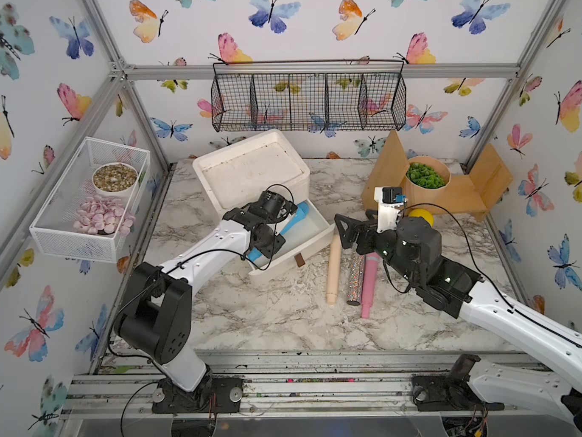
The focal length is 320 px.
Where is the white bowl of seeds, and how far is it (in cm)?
(110, 178), 73.5 cm
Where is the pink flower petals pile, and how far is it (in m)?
(98, 215), 0.637 m
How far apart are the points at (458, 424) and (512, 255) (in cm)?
54.9
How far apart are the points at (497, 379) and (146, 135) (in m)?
1.17
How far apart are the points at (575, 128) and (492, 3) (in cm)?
38.2
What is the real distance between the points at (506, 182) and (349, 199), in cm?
47.3
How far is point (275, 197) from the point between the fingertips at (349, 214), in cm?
17.3
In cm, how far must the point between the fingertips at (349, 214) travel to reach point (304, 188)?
19.1
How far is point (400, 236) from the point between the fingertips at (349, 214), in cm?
20.4
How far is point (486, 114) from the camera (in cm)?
109.3
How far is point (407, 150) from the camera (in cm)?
123.5
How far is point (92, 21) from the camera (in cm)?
82.4
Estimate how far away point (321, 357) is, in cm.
83.0
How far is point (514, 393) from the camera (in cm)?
55.1
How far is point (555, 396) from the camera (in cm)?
48.4
